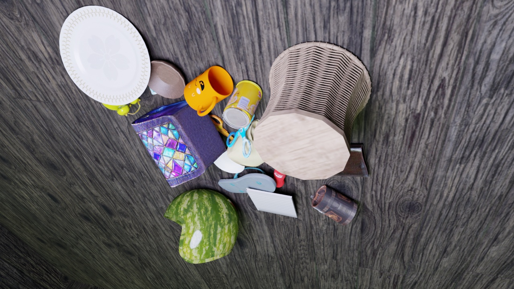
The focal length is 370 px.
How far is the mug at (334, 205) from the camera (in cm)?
110.1
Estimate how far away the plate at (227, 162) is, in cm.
111.6
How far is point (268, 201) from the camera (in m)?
1.190
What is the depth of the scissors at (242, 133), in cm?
94.7
